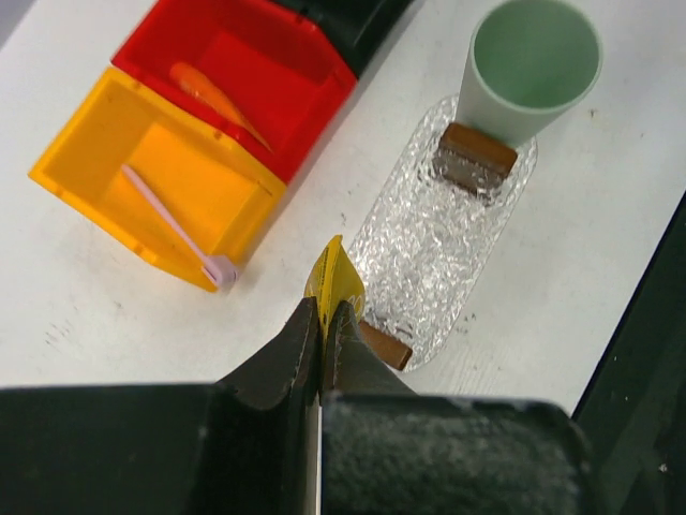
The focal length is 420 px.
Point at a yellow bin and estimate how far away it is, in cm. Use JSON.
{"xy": [215, 188], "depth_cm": 42.0}
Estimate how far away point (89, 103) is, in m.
0.361
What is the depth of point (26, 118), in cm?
44.9
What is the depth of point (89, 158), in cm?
38.4
